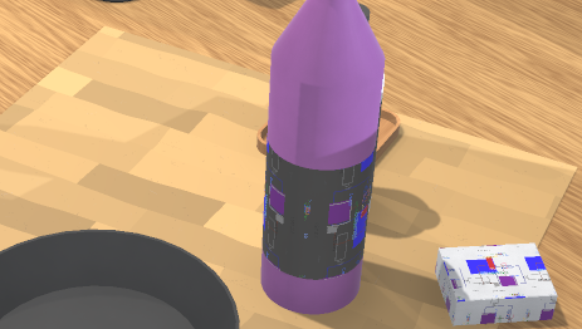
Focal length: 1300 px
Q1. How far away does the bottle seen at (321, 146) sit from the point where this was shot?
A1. Roughly 39.4 inches.

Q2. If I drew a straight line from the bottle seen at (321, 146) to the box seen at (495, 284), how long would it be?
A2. Roughly 8.6 inches.

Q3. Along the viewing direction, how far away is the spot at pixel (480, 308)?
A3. Roughly 43.1 inches.

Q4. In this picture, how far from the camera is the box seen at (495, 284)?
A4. Roughly 43.5 inches.

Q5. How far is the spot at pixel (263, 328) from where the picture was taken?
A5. Roughly 42.9 inches.

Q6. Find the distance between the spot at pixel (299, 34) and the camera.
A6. Roughly 38.3 inches.

